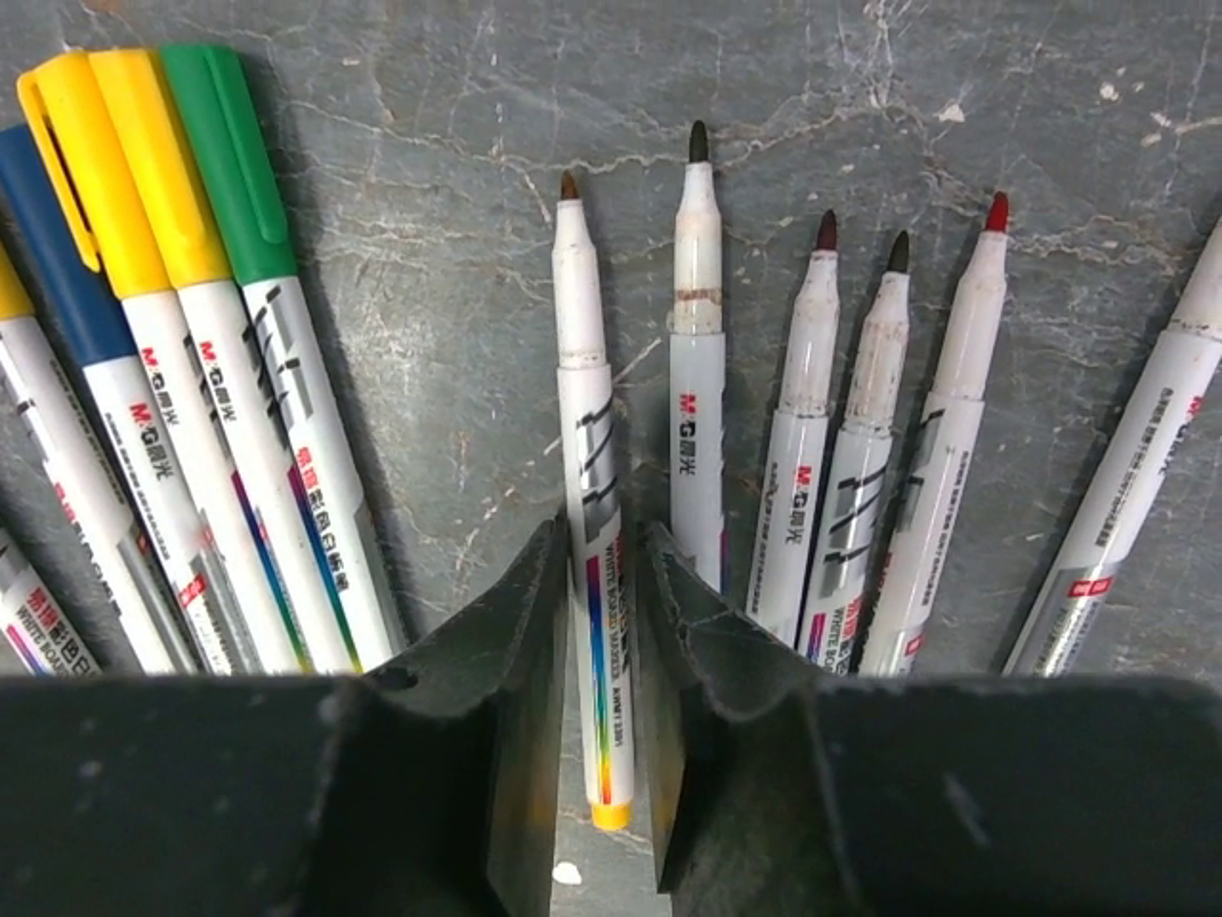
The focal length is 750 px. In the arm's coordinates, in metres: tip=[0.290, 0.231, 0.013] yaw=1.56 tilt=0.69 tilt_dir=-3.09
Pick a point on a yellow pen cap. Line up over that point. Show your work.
Yellow pen cap: pixel (128, 75)
Going straight down, the gripper lands at: (601, 545)
Error right in the image ≈ -0.078 m
Error up in the image ≈ 0.084 m
Image right, in the arm's axes = (cos(yaw), sin(yaw)) = (cos(1.56), sin(1.56)) = (0.011, 1.000)
Image up, in the arm's axes = (-sin(yaw), cos(yaw)) = (-1.000, 0.011)
Move = error right × image right + error up × image up = -0.078 × (0.011, 1.000) + 0.084 × (-1.000, 0.011) = (-0.085, -0.077) m
Target = tip + move = (0.290, 0.231) + (-0.085, -0.077) = (0.205, 0.154) m
Length of the move = √((-0.085)² + (-0.077)²) = 0.115 m
Already lined up (within 0.02 m)? 0.115 ≥ 0.02, so no
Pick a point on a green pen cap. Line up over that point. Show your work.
Green pen cap: pixel (205, 71)
Going straight down, the gripper lands at: (601, 545)
Error right in the image ≈ -0.065 m
Error up in the image ≈ 0.085 m
Image right, in the arm's axes = (cos(yaw), sin(yaw)) = (cos(1.56), sin(1.56)) = (0.011, 1.000)
Image up, in the arm's axes = (-sin(yaw), cos(yaw)) = (-1.000, 0.011)
Move = error right × image right + error up × image up = -0.065 × (0.011, 1.000) + 0.085 × (-1.000, 0.011) = (-0.086, -0.064) m
Target = tip + move = (0.290, 0.231) + (-0.086, -0.064) = (0.204, 0.167) m
Length of the move = √((-0.086)² + (-0.064)²) = 0.107 m
Already lined up (within 0.02 m)? 0.107 ≥ 0.02, so no
